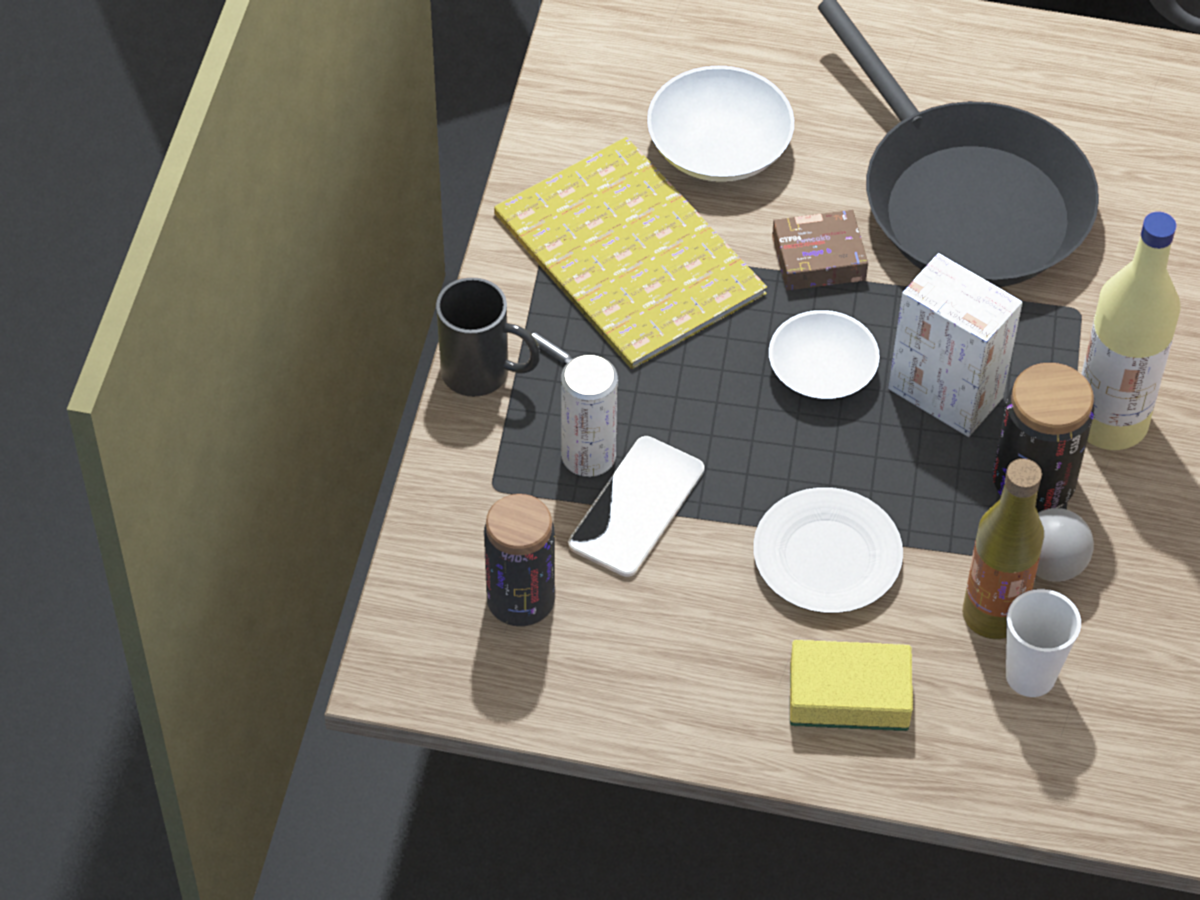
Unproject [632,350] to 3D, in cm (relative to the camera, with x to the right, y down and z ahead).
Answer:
(3.3, -10.0, 296.4)

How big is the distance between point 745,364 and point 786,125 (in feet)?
0.973

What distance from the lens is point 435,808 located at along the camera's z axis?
11.249 ft

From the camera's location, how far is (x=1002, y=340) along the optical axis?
283.6 cm

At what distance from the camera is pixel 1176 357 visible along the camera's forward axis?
298.0cm

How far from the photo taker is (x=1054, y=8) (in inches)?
149.36

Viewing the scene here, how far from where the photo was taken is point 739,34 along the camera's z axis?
3.231 metres

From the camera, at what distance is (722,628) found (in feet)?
9.154

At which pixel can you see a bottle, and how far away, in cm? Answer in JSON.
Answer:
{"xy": [1005, 553], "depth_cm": 267.1}

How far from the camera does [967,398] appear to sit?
2.875 m

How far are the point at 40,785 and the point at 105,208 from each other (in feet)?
2.863

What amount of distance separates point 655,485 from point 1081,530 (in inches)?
16.18

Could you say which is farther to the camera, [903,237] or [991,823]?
[903,237]

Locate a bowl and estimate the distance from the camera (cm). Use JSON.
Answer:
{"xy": [720, 123], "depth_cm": 315.1}

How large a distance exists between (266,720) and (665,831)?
0.489m

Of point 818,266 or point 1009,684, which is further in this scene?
point 818,266

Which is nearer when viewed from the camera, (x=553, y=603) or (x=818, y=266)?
(x=553, y=603)

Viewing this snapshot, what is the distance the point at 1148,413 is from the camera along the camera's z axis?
9.454 ft

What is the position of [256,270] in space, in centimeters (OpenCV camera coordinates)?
(-33.1, -17.3, 285.6)
